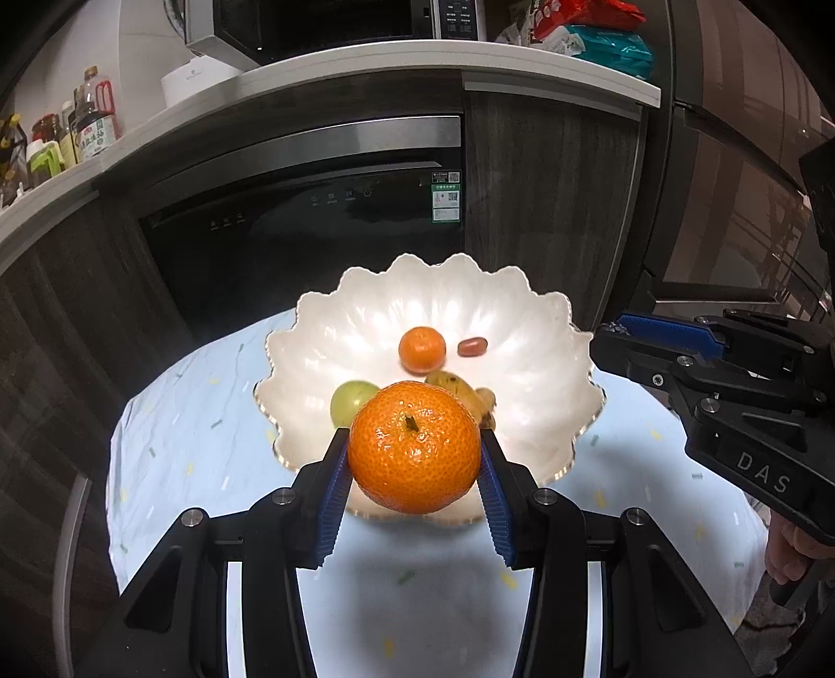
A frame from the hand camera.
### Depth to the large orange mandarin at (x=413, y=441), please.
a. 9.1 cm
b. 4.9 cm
a. 9.1 cm

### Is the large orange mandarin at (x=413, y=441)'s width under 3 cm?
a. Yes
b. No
b. No

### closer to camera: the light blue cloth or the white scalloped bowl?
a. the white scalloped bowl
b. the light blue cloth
b. the light blue cloth

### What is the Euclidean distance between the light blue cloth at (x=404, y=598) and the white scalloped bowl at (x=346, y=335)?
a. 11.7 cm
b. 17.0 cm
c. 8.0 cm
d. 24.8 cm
d. 24.8 cm

